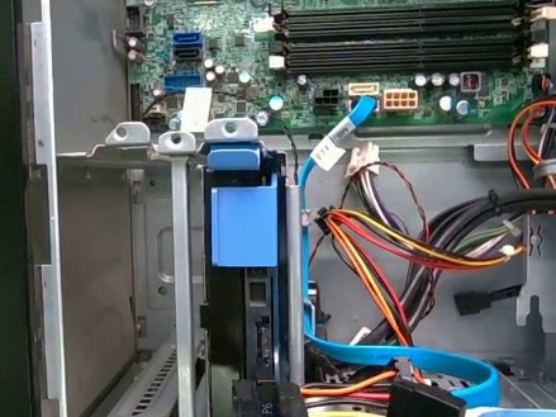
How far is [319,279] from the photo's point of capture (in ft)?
1.046

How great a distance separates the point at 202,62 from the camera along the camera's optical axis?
0.299 metres

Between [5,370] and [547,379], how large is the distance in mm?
293

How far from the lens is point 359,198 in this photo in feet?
1.014

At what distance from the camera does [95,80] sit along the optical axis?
256 mm

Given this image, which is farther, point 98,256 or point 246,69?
point 246,69

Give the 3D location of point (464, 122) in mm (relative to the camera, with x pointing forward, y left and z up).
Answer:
(303, -109, 51)

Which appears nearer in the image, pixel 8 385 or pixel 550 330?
pixel 8 385

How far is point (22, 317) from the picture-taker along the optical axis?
0.150m

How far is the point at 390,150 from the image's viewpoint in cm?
31.1

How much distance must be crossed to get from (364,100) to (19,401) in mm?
199

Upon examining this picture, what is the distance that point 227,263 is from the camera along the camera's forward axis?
164mm

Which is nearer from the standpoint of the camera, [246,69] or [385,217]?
[385,217]

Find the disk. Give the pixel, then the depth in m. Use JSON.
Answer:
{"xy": [243, 236], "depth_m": 0.164}

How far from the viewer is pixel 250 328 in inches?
6.71

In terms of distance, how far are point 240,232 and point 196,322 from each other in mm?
38

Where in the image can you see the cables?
[424, 290]

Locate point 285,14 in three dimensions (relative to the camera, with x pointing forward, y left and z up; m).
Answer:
(0.288, -0.004, 0.111)

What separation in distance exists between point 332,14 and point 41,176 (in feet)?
0.666
